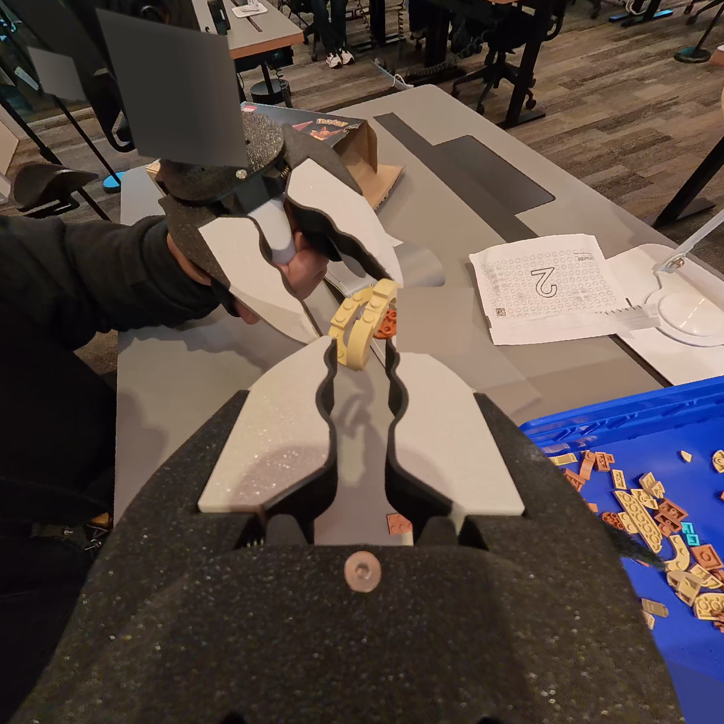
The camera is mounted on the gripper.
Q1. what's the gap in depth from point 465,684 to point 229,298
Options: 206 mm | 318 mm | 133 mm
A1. 133 mm

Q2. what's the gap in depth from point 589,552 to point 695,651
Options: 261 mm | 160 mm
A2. 160 mm

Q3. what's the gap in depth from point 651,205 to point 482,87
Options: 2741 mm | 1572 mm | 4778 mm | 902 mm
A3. 902 mm

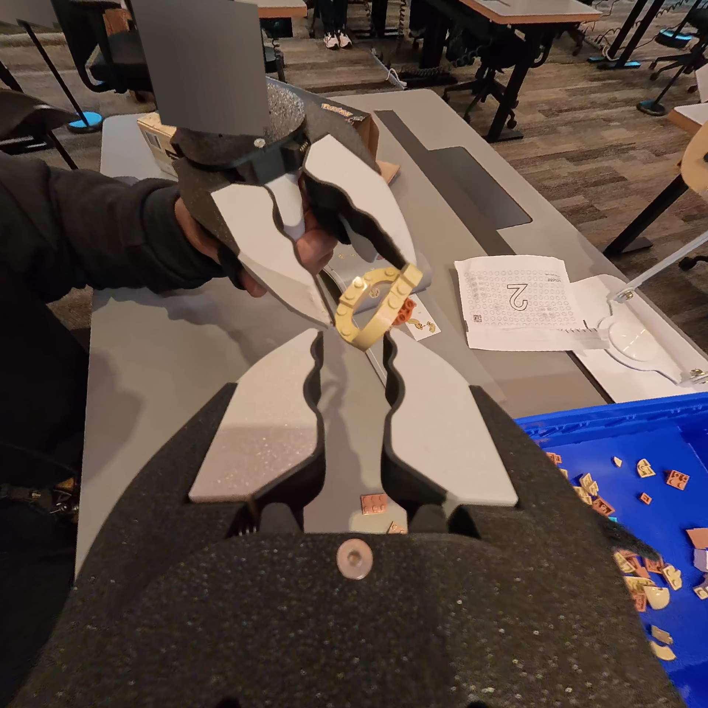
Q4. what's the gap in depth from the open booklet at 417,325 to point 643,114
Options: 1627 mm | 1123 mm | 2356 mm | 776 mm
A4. 2356 mm

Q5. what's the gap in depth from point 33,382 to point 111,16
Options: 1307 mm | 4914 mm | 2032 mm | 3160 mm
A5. 1307 mm

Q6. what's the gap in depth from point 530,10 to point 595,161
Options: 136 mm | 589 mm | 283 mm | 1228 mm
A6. 589 mm

